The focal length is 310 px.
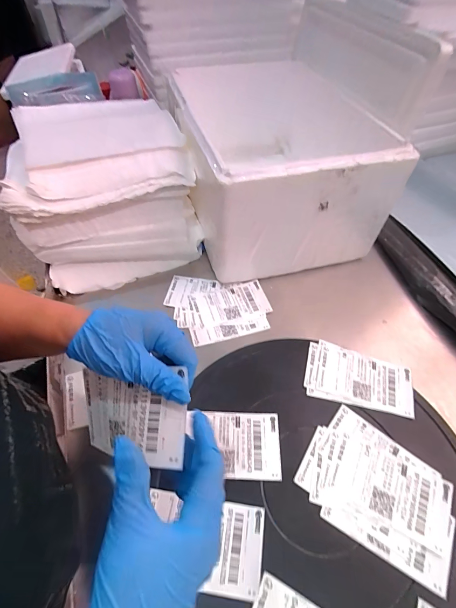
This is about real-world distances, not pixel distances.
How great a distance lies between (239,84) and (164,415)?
798 millimetres

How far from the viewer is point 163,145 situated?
0.534 m

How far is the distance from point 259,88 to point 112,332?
759 millimetres

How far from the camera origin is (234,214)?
454 mm

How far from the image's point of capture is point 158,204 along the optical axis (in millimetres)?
535

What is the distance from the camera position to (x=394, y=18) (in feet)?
1.742

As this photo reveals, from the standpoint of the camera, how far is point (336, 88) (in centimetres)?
68.8

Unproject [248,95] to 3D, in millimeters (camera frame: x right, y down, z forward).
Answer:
(50, -518, 770)

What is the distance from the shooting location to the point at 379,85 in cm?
58.1

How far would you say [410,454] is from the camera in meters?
0.387

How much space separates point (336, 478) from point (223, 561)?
0.500 ft

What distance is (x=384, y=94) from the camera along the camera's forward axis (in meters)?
0.571

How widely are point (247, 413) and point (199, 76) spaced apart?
2.472ft

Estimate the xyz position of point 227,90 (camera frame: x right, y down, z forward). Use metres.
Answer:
(-0.001, -0.526, 0.762)

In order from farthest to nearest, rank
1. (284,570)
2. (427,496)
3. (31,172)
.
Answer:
(31,172) > (427,496) > (284,570)

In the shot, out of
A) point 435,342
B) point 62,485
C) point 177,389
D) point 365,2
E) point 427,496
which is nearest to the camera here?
point 177,389

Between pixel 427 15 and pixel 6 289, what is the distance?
0.731 meters

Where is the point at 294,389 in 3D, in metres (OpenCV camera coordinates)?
(0.094, 0.121, 0.437)

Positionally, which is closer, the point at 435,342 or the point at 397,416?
the point at 397,416

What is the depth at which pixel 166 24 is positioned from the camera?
28.14 inches

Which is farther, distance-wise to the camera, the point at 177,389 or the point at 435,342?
the point at 435,342

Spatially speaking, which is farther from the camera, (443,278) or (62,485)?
(443,278)

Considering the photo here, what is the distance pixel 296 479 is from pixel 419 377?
25.6 centimetres
